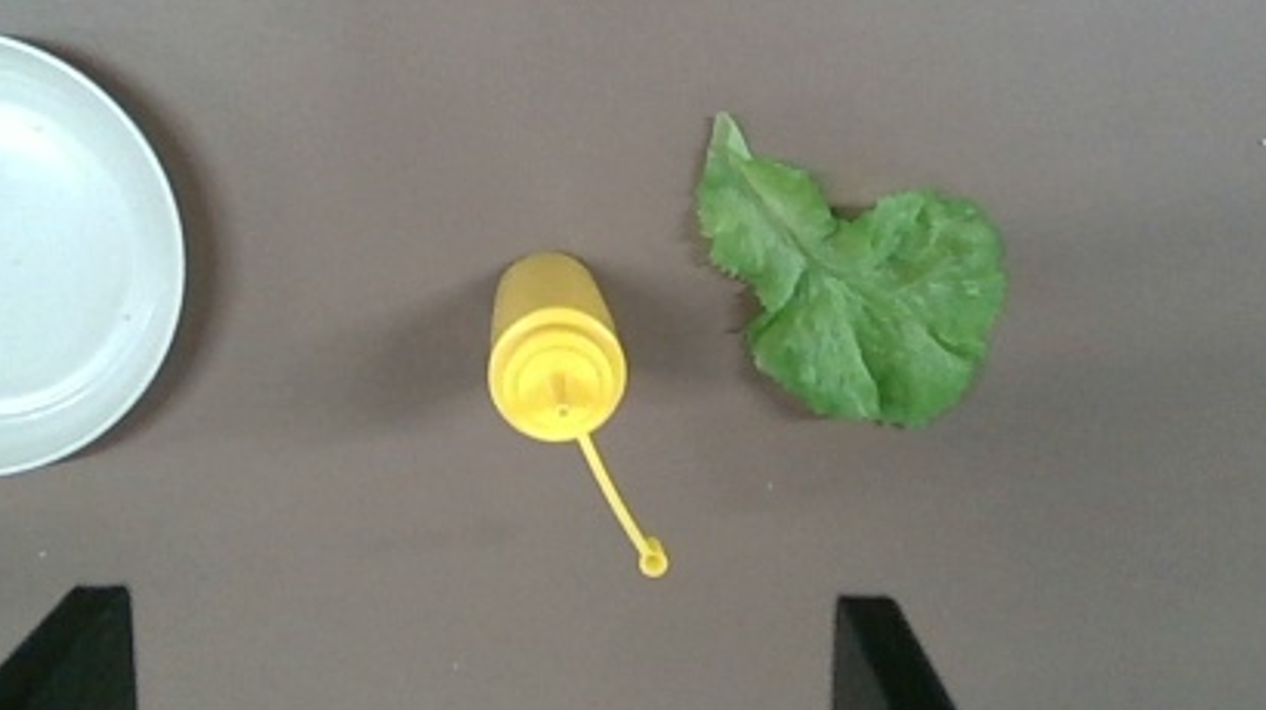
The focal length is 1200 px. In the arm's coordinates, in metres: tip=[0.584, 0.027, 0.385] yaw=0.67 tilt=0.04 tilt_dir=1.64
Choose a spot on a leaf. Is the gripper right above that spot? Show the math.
Leaf: at (884, 304)
Going straight down, the gripper lands at: (520, 249)
Offset right in the picture ≈ 0.166 m
Offset up in the picture ≈ -0.026 m
Picture right, in the arm's axes = (cos(yaw), sin(yaw)) = (cos(0.67), sin(0.67)) = (0.784, 0.621)
Picture up, in the arm's axes = (-sin(yaw), cos(yaw)) = (-0.621, 0.784)
Move = offset right * picture right + offset up * picture up = 0.166 * (0.784, 0.621) + (-0.026) * (-0.621, 0.784) = (0.146, 0.083) m
Goal = tip + move = (0.584, 0.027) + (0.146, 0.083) = (0.730, 0.110) m
Length of the move = sqrt(0.146^2 + 0.083^2) = 0.168 m
Lined up (within 0.02 m)? 0.168 >= 0.02, so no
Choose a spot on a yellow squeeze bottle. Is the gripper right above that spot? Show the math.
Yellow squeeze bottle: at (554, 350)
Going straight down, the gripper lands at: (520, 249)
Offset right in the picture ≈ 0.012 m
Offset up in the picture ≈ -0.015 m
Picture right, in the arm's axes = (cos(yaw), sin(yaw)) = (cos(0.67), sin(0.67)) = (0.784, 0.621)
Picture up, in the arm's axes = (-sin(yaw), cos(yaw)) = (-0.621, 0.784)
Move = offset right * picture right + offset up * picture up = 0.012 * (0.784, 0.621) + (-0.015) * (-0.621, 0.784) = (0.019, -0.004) m
Goal = tip + move = (0.584, 0.027) + (0.019, -0.004) = (0.603, 0.023) m
Length of the move = sqrt(0.019^2 + (-0.004)^2) = 0.019 m
Lined up (within 0.02 m)? 0.019 < 0.02, so yes
